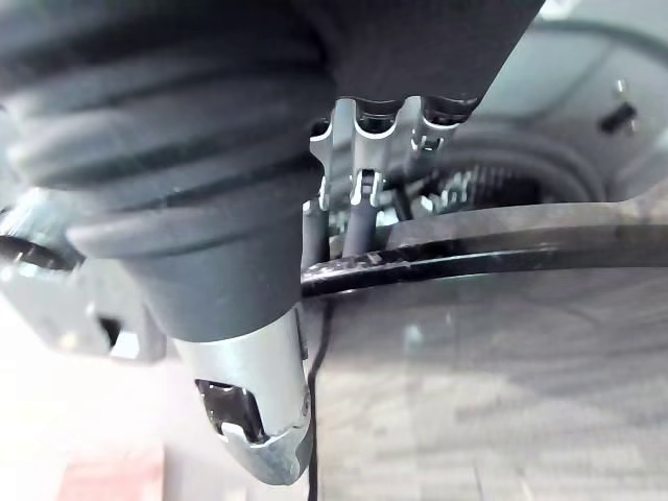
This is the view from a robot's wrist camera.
What's the depth of the spot at pixel column 227, row 280 in this frame, in mm? Answer in a sentence. That's 62 millimeters.
Measure the straight-line distance from the spot at pixel column 227, row 280 to the spot at pixel column 208, row 81. Measure in mm. Tell me briefly. Roughly 34 millimeters in a straight line.
How far away does the spot at pixel column 591, row 439 sit from the point where this was shot, in mm? Tell me briefly. About 129 millimeters.
please estimate depth for the spot at pixel column 173, row 337
Measure in mm. Answer in a sentence. The camera is 68 millimeters from the spot at pixel column 173, row 337.
Give me the direct distance from the spot at pixel column 360, row 170 to the spot at pixel column 591, row 439. Measure in mm. Answer in a sentence. They're about 148 millimeters apart.
